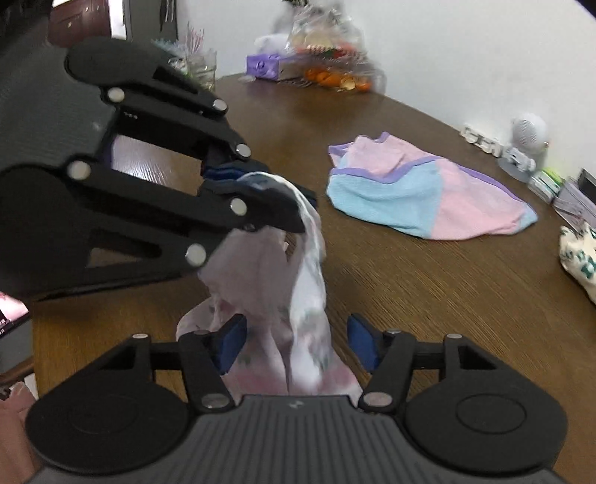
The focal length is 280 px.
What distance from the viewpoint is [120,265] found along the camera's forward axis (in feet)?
0.229

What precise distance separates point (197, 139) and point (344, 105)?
53.1 centimetres

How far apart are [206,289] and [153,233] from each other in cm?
14.9

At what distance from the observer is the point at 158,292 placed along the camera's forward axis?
0.214 meters

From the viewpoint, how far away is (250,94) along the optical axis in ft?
1.937

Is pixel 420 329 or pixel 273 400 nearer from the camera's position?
pixel 273 400

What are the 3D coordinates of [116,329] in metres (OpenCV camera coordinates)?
(-0.149, 0.063, 0.187)

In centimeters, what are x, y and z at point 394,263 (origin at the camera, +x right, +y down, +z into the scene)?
(8.8, 1.1, 24.4)

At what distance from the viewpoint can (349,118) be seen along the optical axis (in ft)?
1.600

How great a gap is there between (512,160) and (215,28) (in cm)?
183.8

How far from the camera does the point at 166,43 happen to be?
1.731 metres

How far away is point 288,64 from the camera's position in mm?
639

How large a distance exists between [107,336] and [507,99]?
0.727 metres

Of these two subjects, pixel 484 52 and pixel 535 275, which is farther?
pixel 484 52

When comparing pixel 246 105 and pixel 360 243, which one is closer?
pixel 360 243

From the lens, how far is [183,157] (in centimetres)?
37.2

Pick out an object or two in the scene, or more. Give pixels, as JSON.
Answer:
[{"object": "floral garment", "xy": [298, 298]}]

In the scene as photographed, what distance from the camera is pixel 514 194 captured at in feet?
1.146
